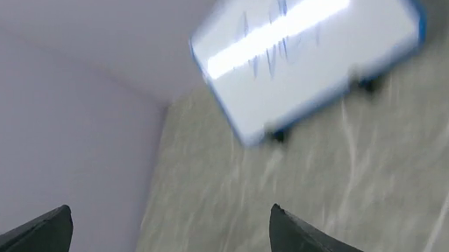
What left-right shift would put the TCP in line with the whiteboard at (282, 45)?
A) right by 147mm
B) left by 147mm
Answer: A
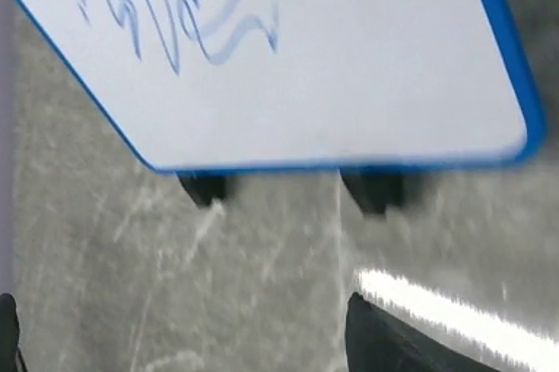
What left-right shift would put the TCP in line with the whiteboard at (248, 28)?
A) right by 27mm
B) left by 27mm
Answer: A
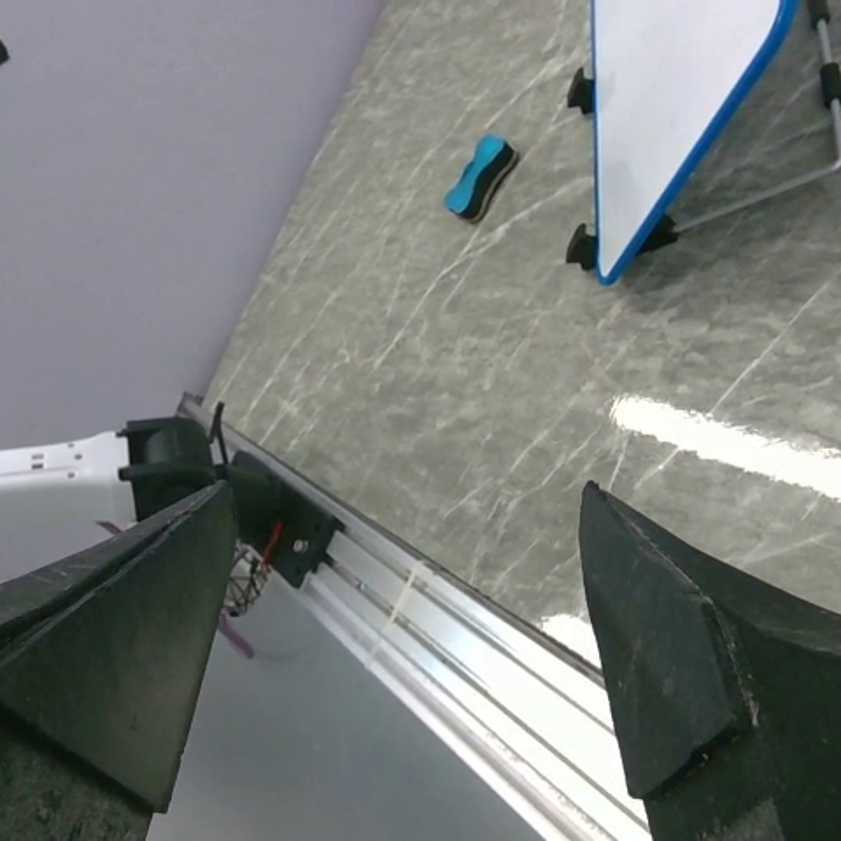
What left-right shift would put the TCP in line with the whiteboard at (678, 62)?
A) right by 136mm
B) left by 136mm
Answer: A
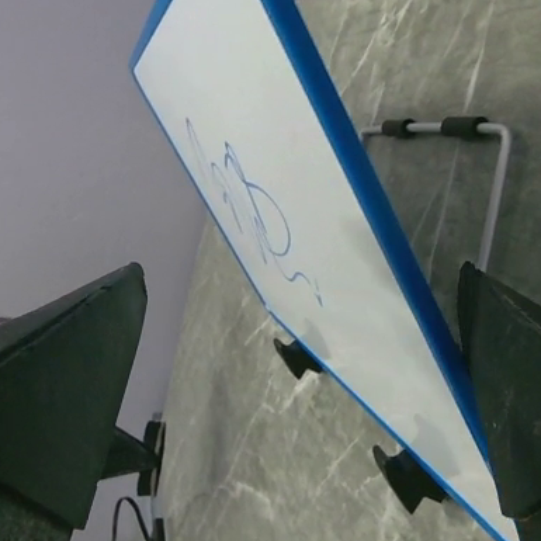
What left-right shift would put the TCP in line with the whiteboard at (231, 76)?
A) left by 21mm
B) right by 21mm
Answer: A
